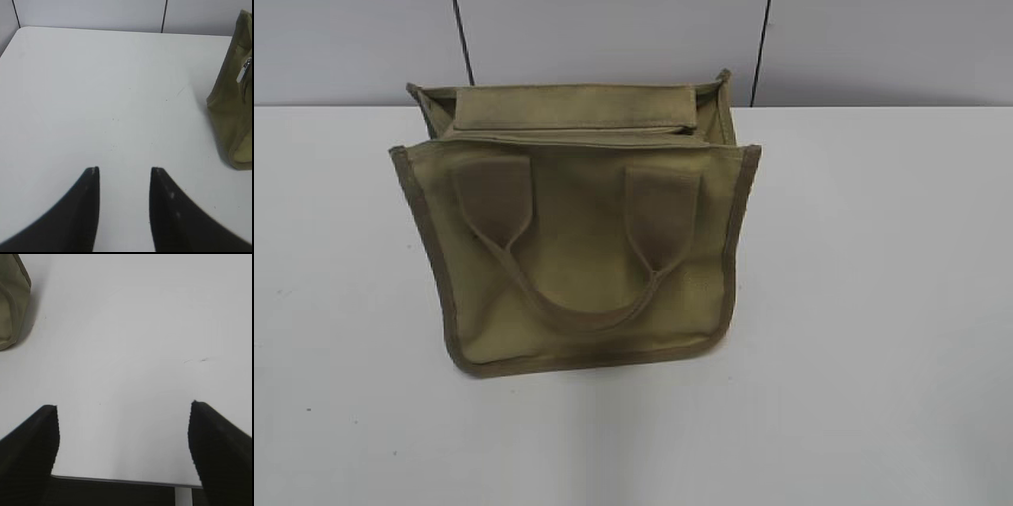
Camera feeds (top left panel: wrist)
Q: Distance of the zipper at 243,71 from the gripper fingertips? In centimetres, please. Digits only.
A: 29.4
